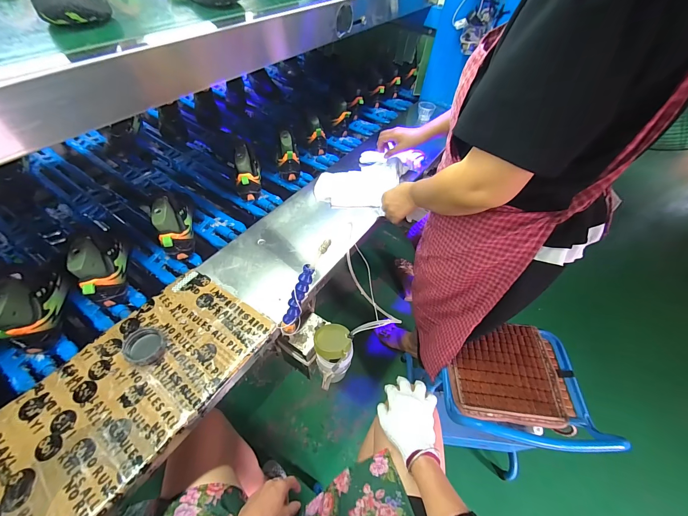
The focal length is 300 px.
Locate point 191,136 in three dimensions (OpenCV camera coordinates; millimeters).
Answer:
(-562, -447, 1090)

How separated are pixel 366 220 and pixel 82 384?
25.26 inches

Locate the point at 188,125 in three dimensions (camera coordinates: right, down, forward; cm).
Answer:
(-55.4, -47.2, 105.4)

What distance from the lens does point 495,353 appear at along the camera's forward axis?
83.4 cm

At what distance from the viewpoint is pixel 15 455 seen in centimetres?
42.4

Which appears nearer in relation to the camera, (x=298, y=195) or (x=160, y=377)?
(x=160, y=377)

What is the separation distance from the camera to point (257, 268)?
0.658 metres

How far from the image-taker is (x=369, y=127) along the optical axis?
3.725 ft

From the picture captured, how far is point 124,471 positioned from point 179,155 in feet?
2.715

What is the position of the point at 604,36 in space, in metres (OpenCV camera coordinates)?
(0.269, -0.229, 0.305)

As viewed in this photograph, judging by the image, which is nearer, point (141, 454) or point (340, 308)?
point (141, 454)

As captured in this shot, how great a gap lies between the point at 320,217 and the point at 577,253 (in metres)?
0.548

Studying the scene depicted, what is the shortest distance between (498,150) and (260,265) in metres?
0.502

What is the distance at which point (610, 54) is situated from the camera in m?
0.315

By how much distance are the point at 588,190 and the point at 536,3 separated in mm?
261

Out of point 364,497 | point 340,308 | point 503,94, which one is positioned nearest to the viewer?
point 503,94

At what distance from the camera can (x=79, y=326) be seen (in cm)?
78.3

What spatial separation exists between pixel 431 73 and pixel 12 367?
145.2 centimetres

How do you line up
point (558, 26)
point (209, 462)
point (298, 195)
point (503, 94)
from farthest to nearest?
point (298, 195) > point (209, 462) > point (503, 94) > point (558, 26)

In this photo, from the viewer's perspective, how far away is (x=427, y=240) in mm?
758

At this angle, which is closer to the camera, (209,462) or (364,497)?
(364,497)

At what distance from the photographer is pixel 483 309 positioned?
2.253ft

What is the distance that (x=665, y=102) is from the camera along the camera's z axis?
0.353 metres
